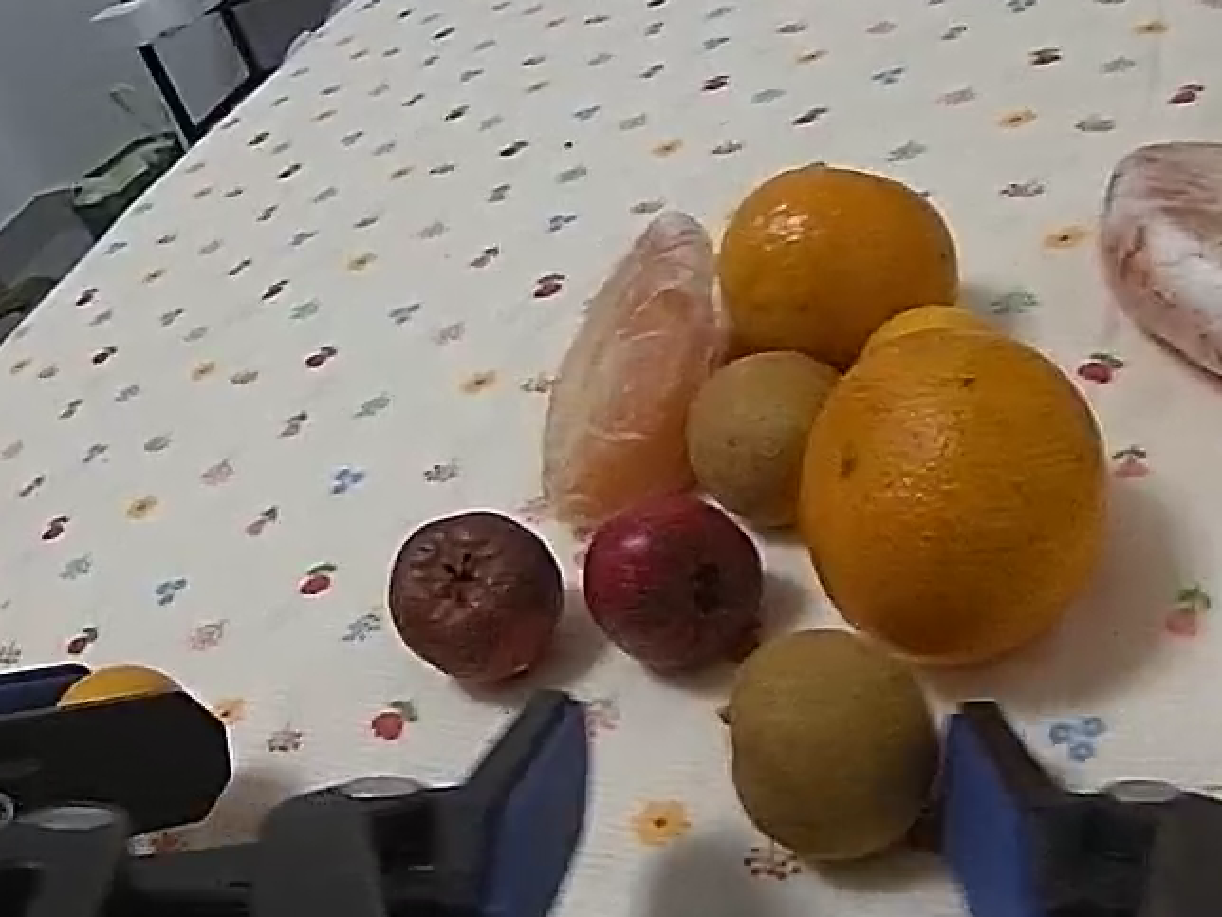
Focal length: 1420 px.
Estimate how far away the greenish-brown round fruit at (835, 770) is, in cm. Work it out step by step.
Actual span ~ 2.8 cm
Opposite edges: (816, 626), (848, 863)
Span in the image = sqrt((848 - 816)**2 + (863 - 626)**2) = 239 px
Depth = focal length * actual span / span in the image = 1420 * 2.8 / 239 = 16.6 cm
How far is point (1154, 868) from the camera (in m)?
0.087
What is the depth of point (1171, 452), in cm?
20.3
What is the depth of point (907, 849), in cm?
16.5
